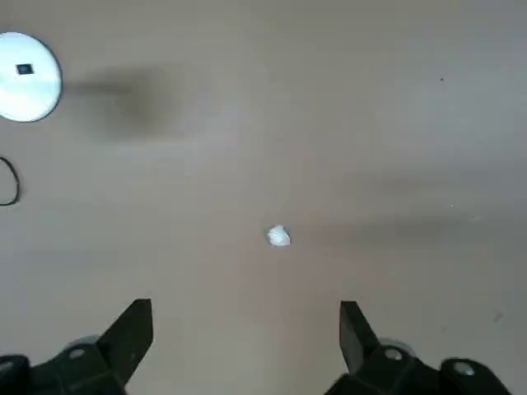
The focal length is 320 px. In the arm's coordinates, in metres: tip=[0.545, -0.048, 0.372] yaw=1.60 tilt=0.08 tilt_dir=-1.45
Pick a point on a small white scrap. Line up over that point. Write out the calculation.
Small white scrap: at (278, 238)
Spot straight below the gripper: (280, 202)
Error right in the picture ≈ -0.004 m
Error up in the picture ≈ -0.057 m
Picture right, in the arm's axes = (cos(yaw), sin(yaw)) = (cos(1.60), sin(1.60)) = (-0.029, 1.000)
Picture up, in the arm's axes = (-sin(yaw), cos(yaw)) = (-1.000, -0.029)
Move = error right · picture right + error up · picture up = -0.004 · (-0.029, 1.000) + (-0.057) · (-1.000, -0.029) = (0.057, -0.002) m
Target = tip + move = (0.545, -0.048) + (0.057, -0.002) = (0.602, -0.050) m
Length of the move = √(0.057² + (-0.002)²) = 0.057 m
Already lined up (within 0.02 m)? 0.057 ≥ 0.02, so no
